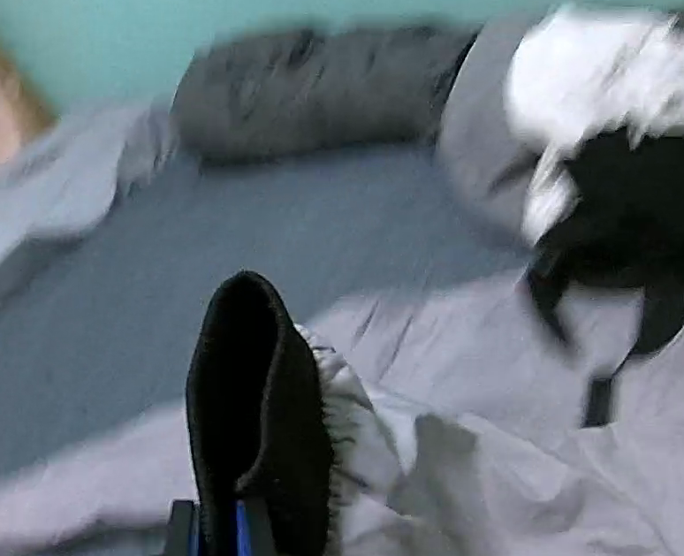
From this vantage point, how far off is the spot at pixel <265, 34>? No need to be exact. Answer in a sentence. Judging by eye, the spot at pixel <265, 34> is 1.12 metres from the camera.
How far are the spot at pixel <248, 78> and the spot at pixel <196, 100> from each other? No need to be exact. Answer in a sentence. The 3D distance between the spot at pixel <248, 78> and the spot at pixel <196, 100> comes to 0.12 metres.
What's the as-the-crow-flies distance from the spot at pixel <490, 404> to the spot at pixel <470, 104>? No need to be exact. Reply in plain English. Straight-line distance, the spot at pixel <490, 404> to the spot at pixel <470, 104>: 0.44 metres.
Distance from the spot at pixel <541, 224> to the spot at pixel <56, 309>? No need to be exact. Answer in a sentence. distance from the spot at pixel <56, 309> to the spot at pixel <541, 224> is roughly 0.84 metres
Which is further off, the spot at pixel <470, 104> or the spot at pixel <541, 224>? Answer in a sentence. Checking the spot at pixel <470, 104> against the spot at pixel <541, 224>, the farther from the camera turns out to be the spot at pixel <470, 104>.
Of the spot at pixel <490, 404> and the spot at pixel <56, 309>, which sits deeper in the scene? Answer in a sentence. Comparing the spot at pixel <56, 309> and the spot at pixel <490, 404>, the more distant object is the spot at pixel <56, 309>.
